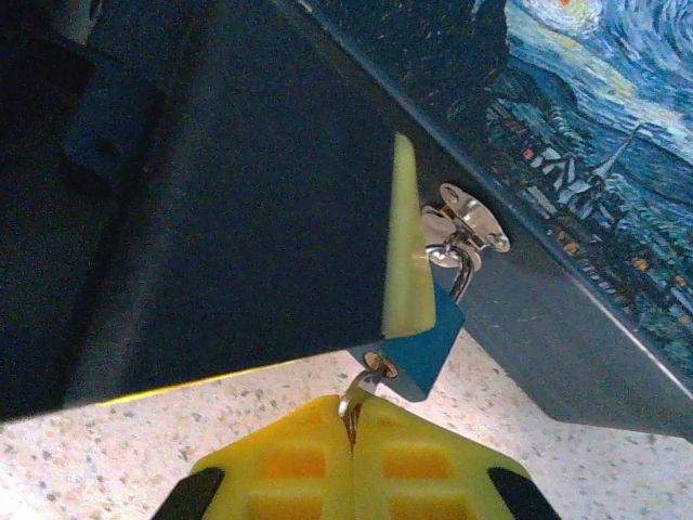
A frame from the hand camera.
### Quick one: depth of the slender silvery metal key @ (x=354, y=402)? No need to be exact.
Around 87 mm.

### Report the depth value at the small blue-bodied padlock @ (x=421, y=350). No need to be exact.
Around 90 mm.

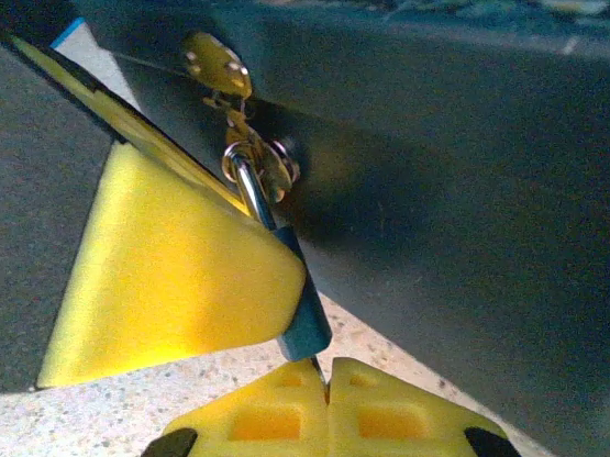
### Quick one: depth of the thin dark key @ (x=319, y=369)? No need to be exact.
Around 86 mm.

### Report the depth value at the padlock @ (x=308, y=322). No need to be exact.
Around 84 mm.

